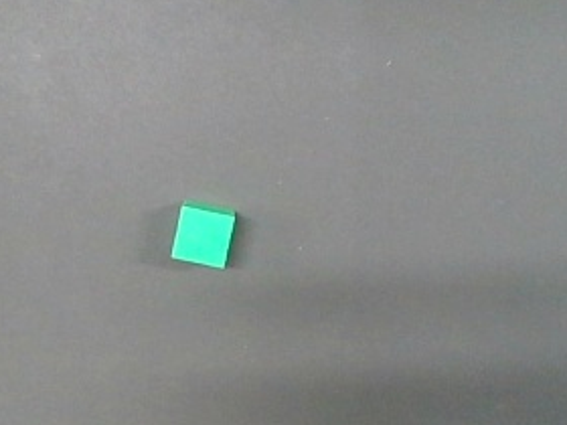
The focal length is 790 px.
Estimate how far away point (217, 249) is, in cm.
52.8
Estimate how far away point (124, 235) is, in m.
0.546
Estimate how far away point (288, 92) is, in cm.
52.5
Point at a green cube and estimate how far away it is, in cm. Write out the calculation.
Location: (205, 231)
Endpoints: (197, 264), (210, 205)
Size in the image = sqrt((210 - 197)^2 + (264 - 205)^2) = 60 px
Physical size: about 4.1 cm
Depth = focal length * physical size / size in the image = 790 * 4.1 / 60 = 54.0 cm
